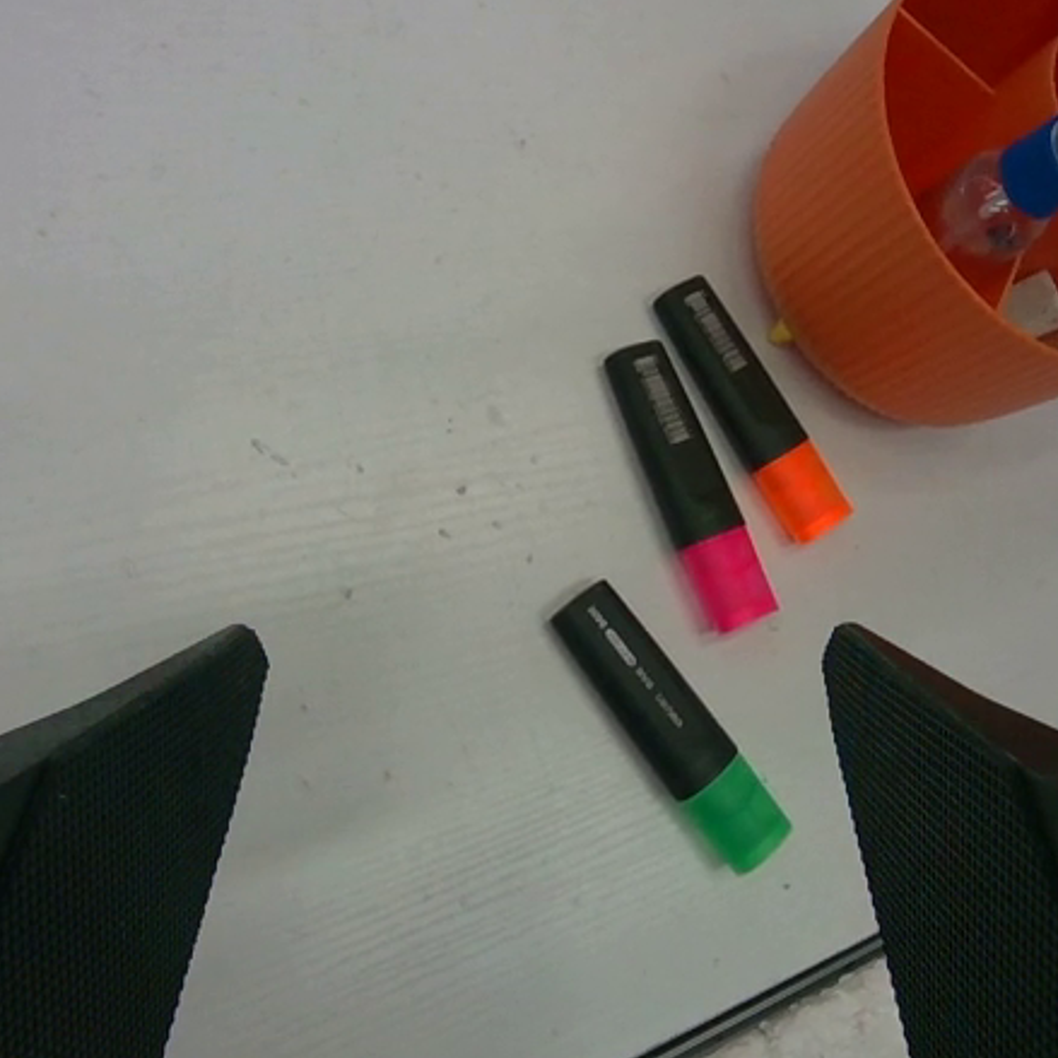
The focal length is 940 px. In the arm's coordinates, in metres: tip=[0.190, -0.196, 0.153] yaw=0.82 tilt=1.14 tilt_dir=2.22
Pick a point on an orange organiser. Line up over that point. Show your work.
Orange organiser: pixel (897, 360)
Spot straight below the gripper: (377, 744)
Offset right in the picture ≈ 0.157 m
Offset up in the picture ≈ 0.129 m
Picture right, in the arm's axes = (cos(yaw), sin(yaw)) = (cos(0.82), sin(0.82)) = (0.682, 0.731)
Picture up, in the arm's axes = (-sin(yaw), cos(yaw)) = (-0.731, 0.682)
Move = offset right · picture right + offset up · picture up = 0.157 · (0.682, 0.731) + 0.129 · (-0.731, 0.682) = (0.013, 0.203) m
New position = tip + move = (0.190, -0.196) + (0.013, 0.203) = (0.203, 0.007) m
Length of the move = √(0.013² + 0.203²) = 0.203 m
Lined up already (within 0.02 m)? 0.203 ≥ 0.02, so no
